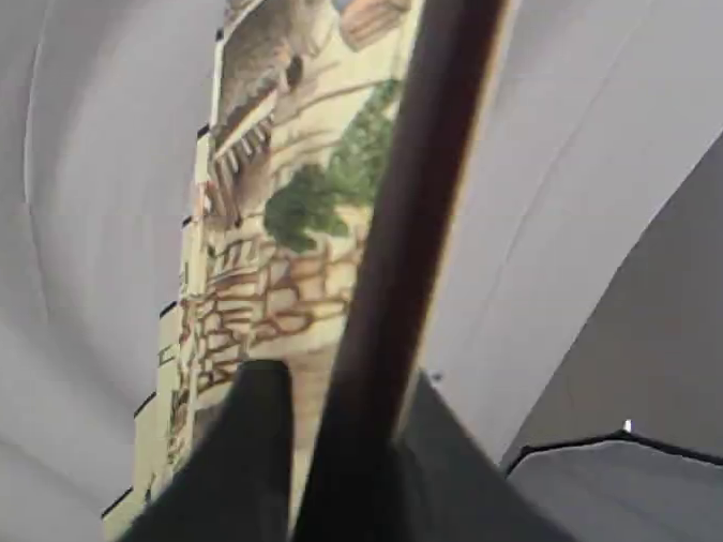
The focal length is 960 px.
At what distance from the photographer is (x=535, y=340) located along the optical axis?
1.724m

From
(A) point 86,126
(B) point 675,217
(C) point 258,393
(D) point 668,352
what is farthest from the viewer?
(D) point 668,352

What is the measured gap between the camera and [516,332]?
67.00 inches

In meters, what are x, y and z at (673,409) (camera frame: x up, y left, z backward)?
(-0.291, -0.659, -2.122)

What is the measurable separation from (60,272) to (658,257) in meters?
1.056

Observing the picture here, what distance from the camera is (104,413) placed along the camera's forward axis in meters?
1.705

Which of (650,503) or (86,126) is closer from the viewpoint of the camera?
(86,126)

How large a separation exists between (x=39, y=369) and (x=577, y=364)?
1.020m

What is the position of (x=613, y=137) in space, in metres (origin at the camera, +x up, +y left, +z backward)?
(0.198, -0.372, -1.441)

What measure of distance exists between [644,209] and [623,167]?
10.0 cm

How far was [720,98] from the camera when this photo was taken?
141.2cm

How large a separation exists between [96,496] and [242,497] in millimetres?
1873

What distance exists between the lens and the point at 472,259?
1568mm

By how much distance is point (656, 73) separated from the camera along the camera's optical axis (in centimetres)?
137.1

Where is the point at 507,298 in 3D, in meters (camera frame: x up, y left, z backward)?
(-0.045, -0.244, -1.642)

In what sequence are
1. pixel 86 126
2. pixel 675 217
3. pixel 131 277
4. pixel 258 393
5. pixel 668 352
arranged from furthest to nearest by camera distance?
pixel 668 352 → pixel 675 217 → pixel 131 277 → pixel 86 126 → pixel 258 393

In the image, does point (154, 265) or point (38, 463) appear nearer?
point (154, 265)

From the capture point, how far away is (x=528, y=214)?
4.992 feet

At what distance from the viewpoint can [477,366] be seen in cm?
174.6

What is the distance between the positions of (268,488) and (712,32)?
4.531 feet

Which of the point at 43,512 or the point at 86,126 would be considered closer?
the point at 86,126

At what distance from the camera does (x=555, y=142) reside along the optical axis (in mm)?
1434

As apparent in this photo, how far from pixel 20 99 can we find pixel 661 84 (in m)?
0.897
